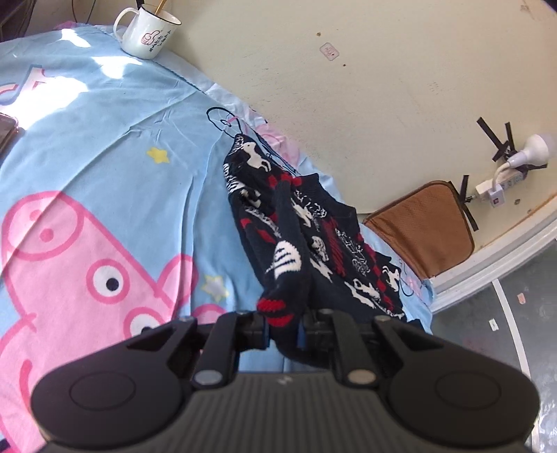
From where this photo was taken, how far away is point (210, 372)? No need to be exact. 6 cm.
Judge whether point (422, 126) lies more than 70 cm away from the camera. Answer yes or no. No.
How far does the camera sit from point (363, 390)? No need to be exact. 6 cm.
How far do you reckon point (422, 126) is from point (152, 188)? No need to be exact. 52 cm.
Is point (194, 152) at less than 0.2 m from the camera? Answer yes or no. No.
